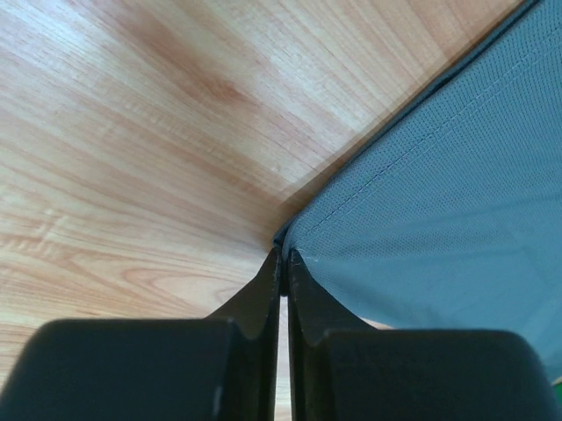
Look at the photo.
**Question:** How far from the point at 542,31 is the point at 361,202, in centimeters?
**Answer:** 8.1 centimeters.

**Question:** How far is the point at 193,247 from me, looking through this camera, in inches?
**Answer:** 5.3 inches.

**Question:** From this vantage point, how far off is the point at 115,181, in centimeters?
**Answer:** 10.7 centimeters.

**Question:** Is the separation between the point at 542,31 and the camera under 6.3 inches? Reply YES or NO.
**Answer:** YES.

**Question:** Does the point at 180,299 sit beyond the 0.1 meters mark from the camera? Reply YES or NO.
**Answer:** YES.

